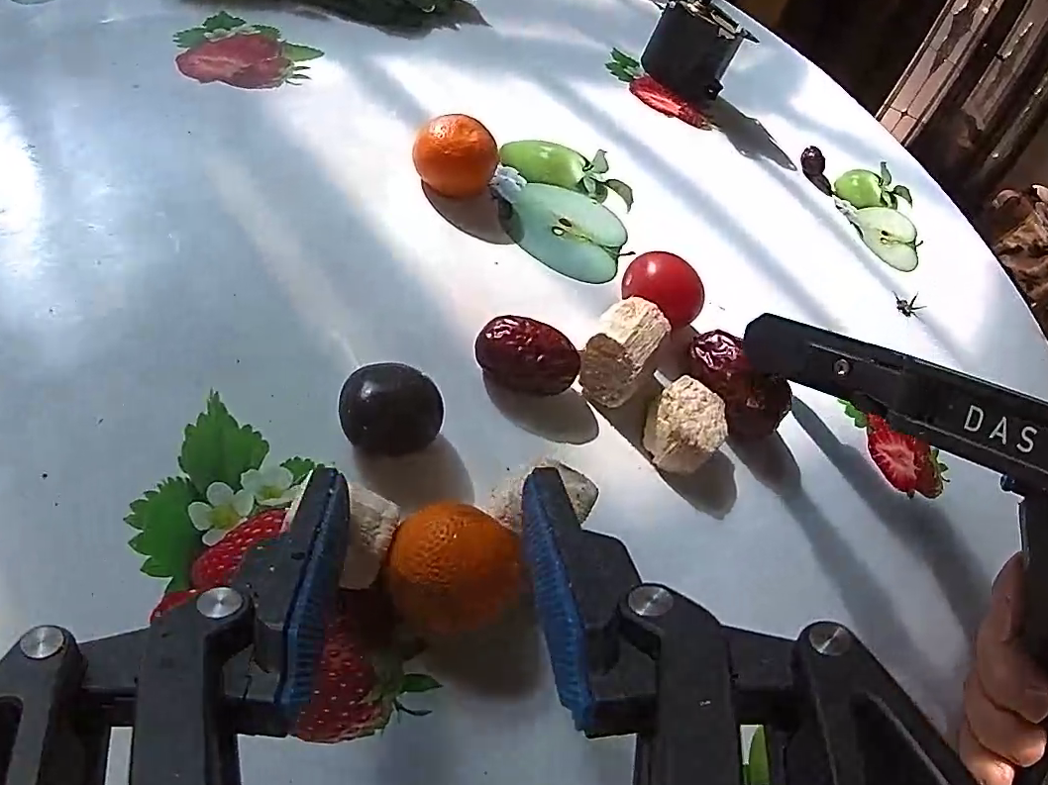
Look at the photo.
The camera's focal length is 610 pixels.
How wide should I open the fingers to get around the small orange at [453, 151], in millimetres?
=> 33 mm.
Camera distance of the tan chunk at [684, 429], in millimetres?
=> 175 mm.
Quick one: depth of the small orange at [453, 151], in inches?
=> 8.8 in.
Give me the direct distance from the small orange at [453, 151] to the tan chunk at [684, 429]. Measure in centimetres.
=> 12.9 cm.
